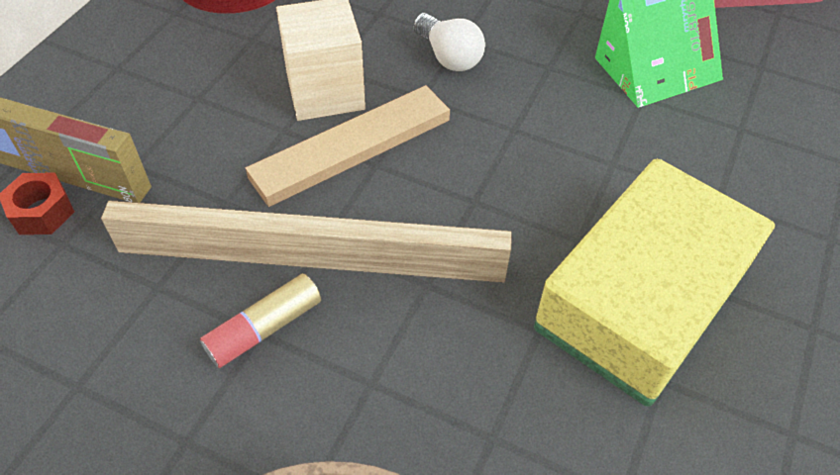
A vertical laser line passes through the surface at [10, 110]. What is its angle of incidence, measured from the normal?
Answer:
0°
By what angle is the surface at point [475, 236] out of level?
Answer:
0°
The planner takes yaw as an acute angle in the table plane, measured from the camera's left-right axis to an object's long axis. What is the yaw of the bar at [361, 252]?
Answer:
5°
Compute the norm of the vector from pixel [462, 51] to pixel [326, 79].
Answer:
74 millimetres
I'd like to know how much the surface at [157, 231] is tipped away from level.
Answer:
90°
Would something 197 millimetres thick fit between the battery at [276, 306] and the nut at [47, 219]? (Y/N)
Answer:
N
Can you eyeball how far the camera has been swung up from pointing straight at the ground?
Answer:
36°
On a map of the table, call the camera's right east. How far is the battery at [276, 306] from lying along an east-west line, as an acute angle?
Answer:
40°
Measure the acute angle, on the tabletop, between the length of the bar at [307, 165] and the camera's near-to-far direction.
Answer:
55°
